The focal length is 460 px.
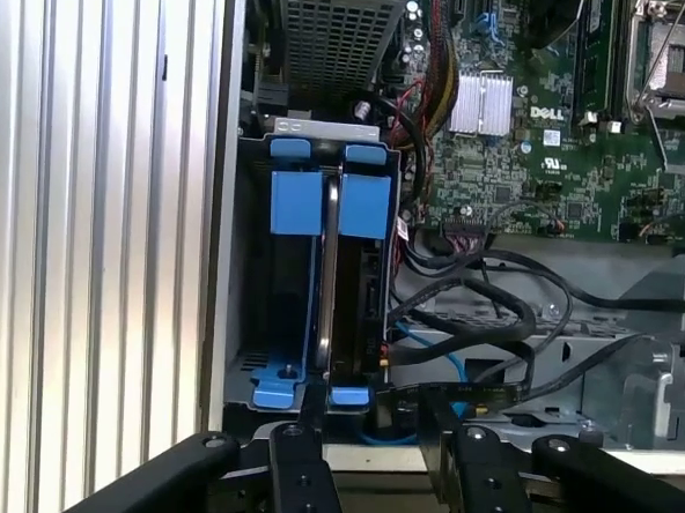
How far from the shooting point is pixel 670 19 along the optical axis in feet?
1.151

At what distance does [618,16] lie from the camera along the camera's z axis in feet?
1.097

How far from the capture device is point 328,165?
19.9cm

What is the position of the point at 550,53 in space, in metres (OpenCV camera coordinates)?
(0.154, -0.150, 0.340)

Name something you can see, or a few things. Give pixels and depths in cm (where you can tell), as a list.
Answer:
- light blue cable (459, 366)
- disk (331, 274): 19.8 cm

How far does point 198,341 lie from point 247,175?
171 mm

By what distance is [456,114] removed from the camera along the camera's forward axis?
0.329 meters

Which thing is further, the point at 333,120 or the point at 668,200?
the point at 668,200

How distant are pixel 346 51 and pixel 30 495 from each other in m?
0.363

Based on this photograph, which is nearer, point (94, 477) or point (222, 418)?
point (222, 418)

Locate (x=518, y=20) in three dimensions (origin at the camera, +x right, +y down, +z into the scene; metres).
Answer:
(0.130, -0.174, 0.338)

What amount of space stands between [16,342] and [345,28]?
304 mm

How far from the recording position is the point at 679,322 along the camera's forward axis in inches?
10.65

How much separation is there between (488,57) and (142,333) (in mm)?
322

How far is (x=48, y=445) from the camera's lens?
318mm

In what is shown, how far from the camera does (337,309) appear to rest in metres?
0.198

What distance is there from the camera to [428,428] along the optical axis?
0.442 ft

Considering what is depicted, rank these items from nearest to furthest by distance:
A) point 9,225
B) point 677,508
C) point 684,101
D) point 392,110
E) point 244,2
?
point 677,508 < point 244,2 < point 392,110 < point 9,225 < point 684,101
